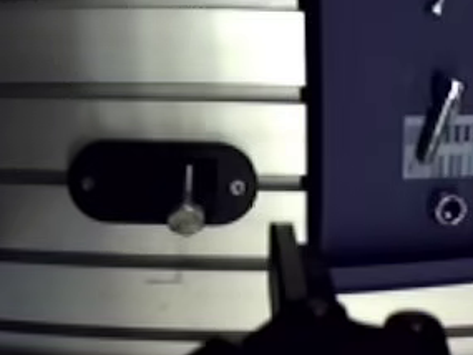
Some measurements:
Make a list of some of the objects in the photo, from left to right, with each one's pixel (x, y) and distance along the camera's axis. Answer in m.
1. black oval plate: [110, 181], 0.340 m
2. metal bolt: [188, 218], 0.306 m
3. metal ring: [450, 209], 0.347 m

